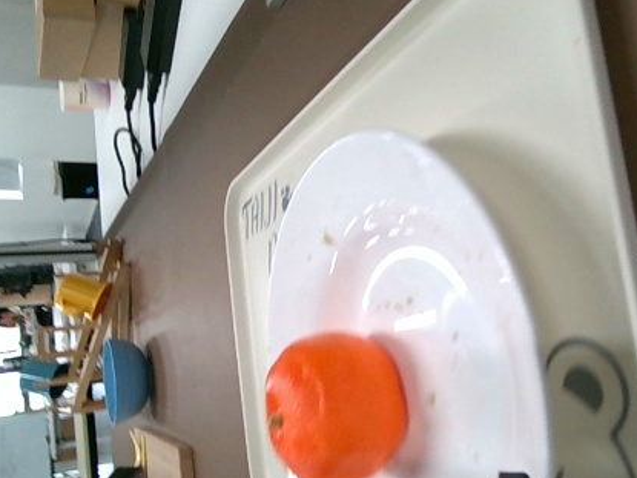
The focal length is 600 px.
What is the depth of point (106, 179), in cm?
125.5
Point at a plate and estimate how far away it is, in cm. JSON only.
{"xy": [390, 257], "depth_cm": 29.2}
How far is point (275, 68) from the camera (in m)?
0.432
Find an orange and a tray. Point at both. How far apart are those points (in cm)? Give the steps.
Orange: pixel (336, 404), depth ≈ 27.0 cm
Tray: pixel (487, 69), depth ≈ 24.0 cm
Difference across the image ≈ 15.5 cm
Depth difference = 27.0 - 24.0 = 3.0 cm
Straight-line distance = sqrt(difference across the image^2 + depth difference^2) = sqrt(15.5^2 + 3.0^2) = 15.8 cm
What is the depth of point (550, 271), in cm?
21.6
